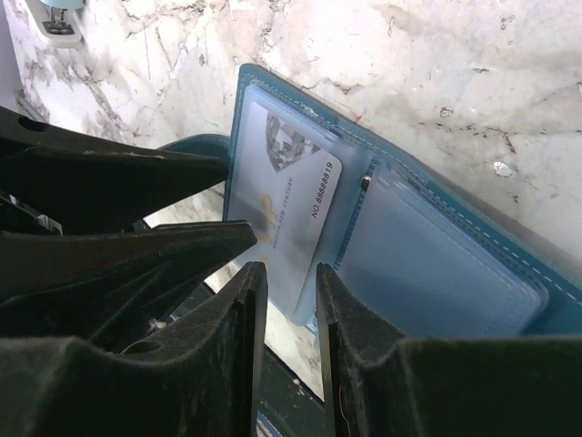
Using depth, how far is point (436, 55) from the card at (285, 196)? Report lengths in meters. Roughly is fine.
Answer:
About 0.08 m.
What's nearer the camera in this picture, point (211, 350) or the card at (285, 196)?
Answer:
Point (211, 350).
Tell me the distance from the camera to point (509, 329). Report lengths in meters. Roughly is fine.
Answer:
About 0.10 m.
